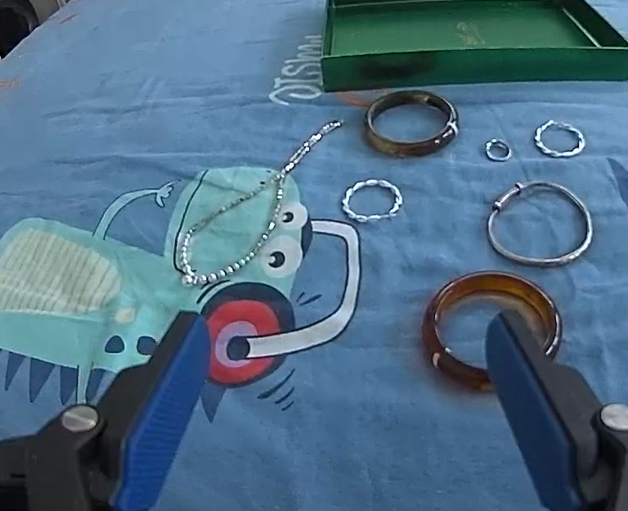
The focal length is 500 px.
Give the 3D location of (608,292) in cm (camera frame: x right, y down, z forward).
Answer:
(17.2, 2.7, 26.0)

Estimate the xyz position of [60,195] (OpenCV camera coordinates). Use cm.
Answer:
(-22.5, -4.6, 40.4)

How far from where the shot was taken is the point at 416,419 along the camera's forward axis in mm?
242

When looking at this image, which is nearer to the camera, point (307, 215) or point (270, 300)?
point (270, 300)

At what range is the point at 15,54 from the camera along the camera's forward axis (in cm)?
73.9

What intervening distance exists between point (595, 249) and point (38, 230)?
1.379ft

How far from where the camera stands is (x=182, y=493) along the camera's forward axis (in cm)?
24.0

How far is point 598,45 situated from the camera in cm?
43.8

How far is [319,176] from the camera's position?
364mm

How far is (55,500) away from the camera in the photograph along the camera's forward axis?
0.062 metres

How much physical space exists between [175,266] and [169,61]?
316 mm

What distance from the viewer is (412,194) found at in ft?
1.110

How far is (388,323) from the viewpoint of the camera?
28.2 centimetres

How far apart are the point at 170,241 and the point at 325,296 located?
125 millimetres

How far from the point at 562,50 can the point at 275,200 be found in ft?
0.930

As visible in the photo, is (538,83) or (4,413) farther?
(538,83)

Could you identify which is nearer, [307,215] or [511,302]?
[511,302]
